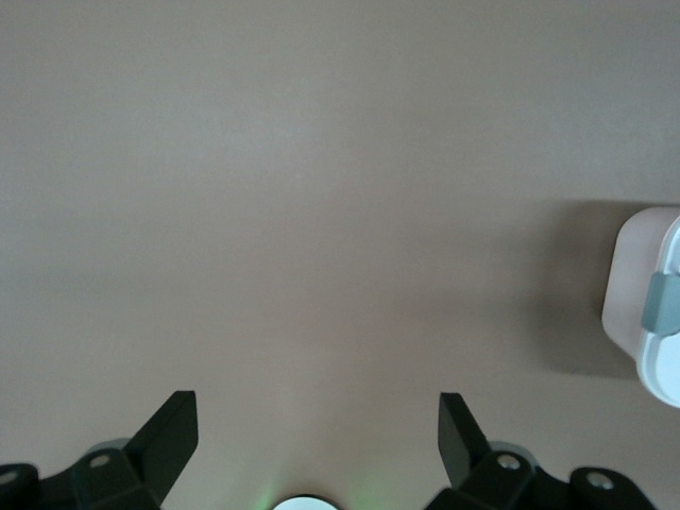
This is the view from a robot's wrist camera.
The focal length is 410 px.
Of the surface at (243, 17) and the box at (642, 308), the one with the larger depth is the surface at (243, 17).
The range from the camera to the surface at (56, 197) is 62.3 cm.
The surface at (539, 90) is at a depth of 53.8 cm.
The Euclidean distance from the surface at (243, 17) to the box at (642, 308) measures 61.5 cm.
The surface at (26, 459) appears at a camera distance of 72.2 cm.
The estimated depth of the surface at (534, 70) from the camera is 53.4 cm.
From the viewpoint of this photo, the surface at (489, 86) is 54.2 cm away.
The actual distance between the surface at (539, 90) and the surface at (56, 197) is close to 71.2 cm.
